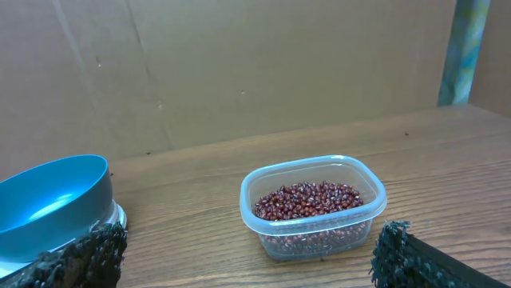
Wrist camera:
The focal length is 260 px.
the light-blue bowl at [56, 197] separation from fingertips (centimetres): 43.4
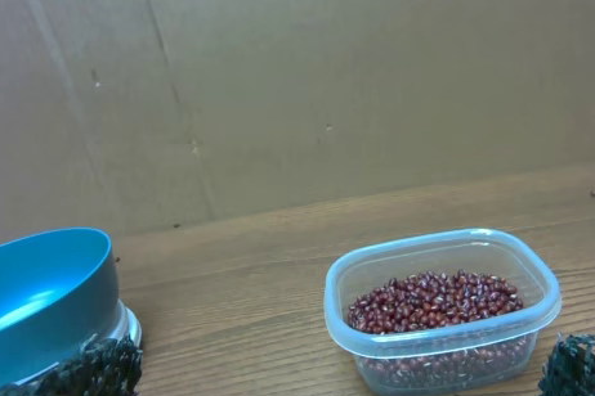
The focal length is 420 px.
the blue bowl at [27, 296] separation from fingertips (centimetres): 43.4
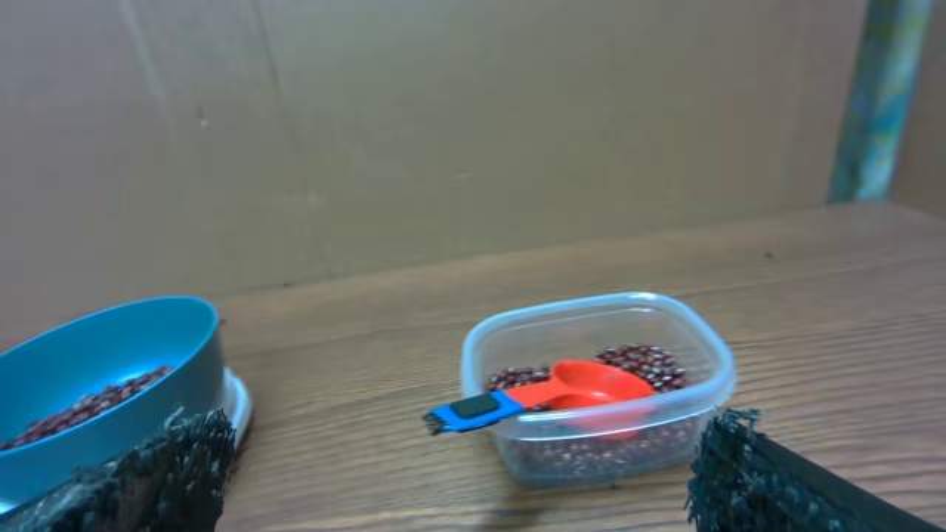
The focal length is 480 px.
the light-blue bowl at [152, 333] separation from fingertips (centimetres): 40.4
